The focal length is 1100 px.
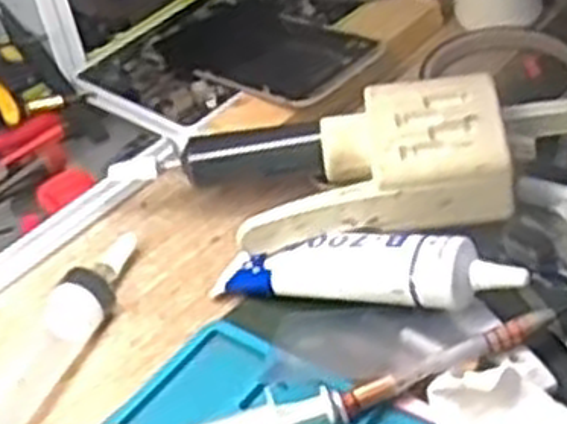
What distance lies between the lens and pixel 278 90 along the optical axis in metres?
0.572

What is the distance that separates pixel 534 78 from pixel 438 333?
19.5cm

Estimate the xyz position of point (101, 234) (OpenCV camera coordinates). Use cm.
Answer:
(-8.8, 1.1, 54.4)

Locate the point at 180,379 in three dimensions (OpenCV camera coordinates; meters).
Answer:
(-0.042, 0.068, 0.450)

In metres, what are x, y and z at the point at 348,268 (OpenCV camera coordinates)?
(0.028, 0.024, 0.463)

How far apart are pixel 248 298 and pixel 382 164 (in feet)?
0.270

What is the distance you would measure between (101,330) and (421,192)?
0.499ft

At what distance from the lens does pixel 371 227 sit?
48.3 centimetres

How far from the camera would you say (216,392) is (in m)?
0.442

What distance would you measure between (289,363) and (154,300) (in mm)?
83

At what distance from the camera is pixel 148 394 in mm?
447

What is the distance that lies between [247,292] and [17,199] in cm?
14.9

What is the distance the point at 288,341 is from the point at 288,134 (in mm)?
102

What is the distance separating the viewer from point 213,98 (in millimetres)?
593

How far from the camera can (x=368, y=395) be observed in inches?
16.59

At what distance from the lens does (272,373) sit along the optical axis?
0.447 meters

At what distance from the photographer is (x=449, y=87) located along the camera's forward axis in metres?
0.493

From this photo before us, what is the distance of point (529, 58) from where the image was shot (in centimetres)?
59.6
